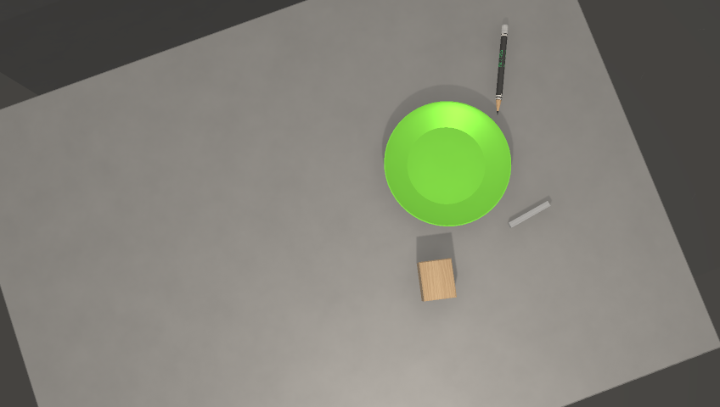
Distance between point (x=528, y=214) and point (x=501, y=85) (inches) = 7.9
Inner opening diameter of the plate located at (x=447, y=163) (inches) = 7.3
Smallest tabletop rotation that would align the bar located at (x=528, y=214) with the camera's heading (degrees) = 65
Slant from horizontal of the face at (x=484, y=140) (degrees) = 28
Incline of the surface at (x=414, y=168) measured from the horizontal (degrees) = 0
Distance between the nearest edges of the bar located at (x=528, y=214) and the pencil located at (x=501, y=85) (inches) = 5.9
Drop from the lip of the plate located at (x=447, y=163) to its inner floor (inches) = 0.8
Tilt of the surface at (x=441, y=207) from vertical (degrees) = 64
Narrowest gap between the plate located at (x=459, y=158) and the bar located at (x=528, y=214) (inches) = 1.4
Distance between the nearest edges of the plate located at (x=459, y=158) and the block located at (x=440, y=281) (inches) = 1.9
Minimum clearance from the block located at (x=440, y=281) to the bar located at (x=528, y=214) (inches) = 4.1
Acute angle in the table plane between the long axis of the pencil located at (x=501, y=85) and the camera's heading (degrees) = 10
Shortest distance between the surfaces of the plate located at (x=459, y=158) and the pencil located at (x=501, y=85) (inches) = 1.0
